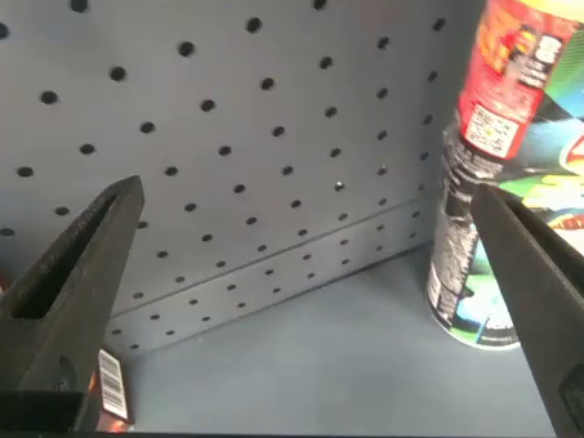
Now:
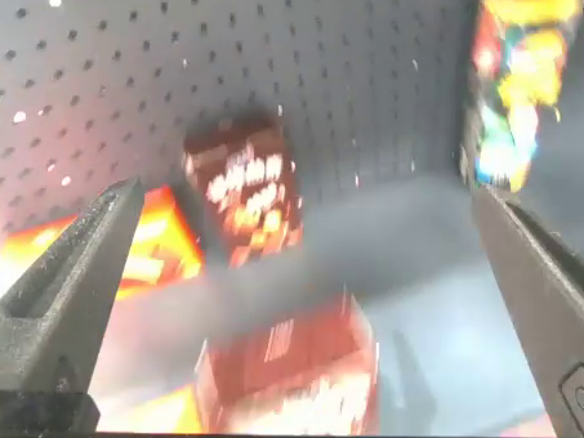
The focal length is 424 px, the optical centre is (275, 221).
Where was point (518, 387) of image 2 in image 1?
out of view
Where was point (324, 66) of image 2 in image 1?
[80, 123]
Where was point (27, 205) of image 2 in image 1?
out of view
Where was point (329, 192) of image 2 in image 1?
[190, 320]
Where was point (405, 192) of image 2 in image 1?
[332, 314]
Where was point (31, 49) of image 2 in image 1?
out of view
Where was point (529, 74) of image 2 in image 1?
out of view
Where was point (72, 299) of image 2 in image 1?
on the gripper
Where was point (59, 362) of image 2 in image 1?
on the gripper
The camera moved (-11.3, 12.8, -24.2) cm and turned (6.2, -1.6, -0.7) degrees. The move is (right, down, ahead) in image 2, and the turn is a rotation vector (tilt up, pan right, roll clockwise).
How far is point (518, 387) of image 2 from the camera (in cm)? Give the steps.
In image 1: out of view, so can't triangulate
Estimated depth ~ 32.8 cm
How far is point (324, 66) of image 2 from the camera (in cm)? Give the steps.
In image 1: (80, 123)
Lens distortion: small
With the camera's turn undone = (80, 123) rotated by (-6.2, 1.6, 0.7) degrees = (99, 169)
Parallax in x = 99 - 324 = -225 px
Pixels from centre = 99 - 275 = -176 px
Depth = (focal length * move right - pixels from centre * move ahead) / parallax = (424 * (-11.3) - (-176) * (-24.2)) / (-225) = (-4791.2 - 4259.2) / (-225) = -9050.4 / (-225) = 40.2 cm
